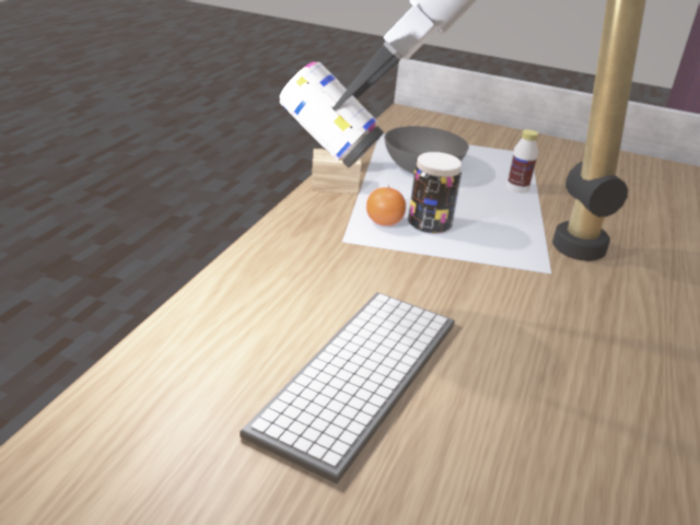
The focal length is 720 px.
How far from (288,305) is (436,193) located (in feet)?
1.186

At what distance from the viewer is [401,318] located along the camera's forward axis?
41.33 inches

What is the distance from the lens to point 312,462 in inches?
31.37

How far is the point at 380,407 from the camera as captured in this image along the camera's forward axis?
2.890ft

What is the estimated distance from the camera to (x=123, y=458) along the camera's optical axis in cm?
79.5

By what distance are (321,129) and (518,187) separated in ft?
2.007

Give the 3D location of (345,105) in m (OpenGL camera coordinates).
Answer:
(-0.007, 0.223, -1.023)

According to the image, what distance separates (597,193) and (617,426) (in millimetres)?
446

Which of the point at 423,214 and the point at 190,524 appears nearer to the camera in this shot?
the point at 190,524

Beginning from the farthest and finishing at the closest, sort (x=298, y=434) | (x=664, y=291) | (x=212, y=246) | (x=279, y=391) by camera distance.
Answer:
(x=212, y=246)
(x=664, y=291)
(x=279, y=391)
(x=298, y=434)

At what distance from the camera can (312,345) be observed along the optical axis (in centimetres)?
100.0

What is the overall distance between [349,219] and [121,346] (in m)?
0.519

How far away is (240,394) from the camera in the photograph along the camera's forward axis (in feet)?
2.957

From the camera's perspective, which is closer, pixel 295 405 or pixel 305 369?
pixel 295 405

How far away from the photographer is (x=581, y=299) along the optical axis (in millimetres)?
1167

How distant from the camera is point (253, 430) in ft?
2.725

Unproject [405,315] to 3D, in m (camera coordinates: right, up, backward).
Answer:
(0.081, -0.078, -1.058)
